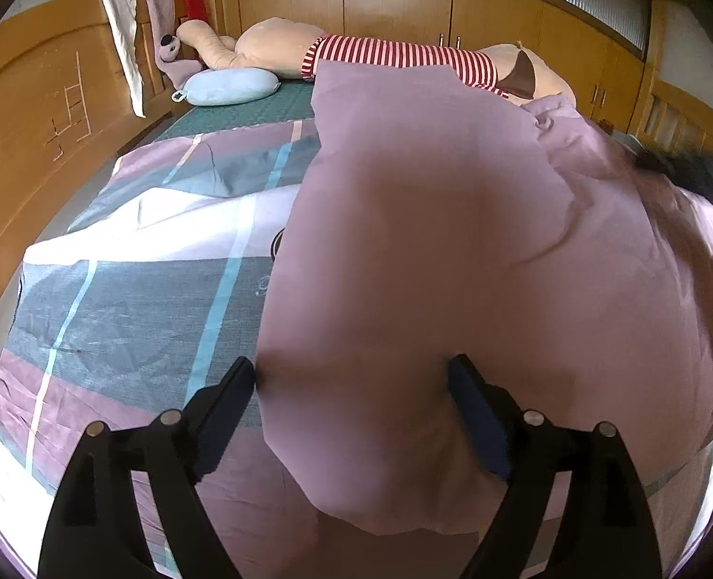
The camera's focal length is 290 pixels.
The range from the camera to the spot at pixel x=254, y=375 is 11.0 centimetres.
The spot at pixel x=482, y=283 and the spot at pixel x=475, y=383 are 4.9 centimetres apart.
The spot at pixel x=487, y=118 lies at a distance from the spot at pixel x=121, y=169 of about 62.6 centimetres.
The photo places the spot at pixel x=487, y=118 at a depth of 14.6 centimetres.
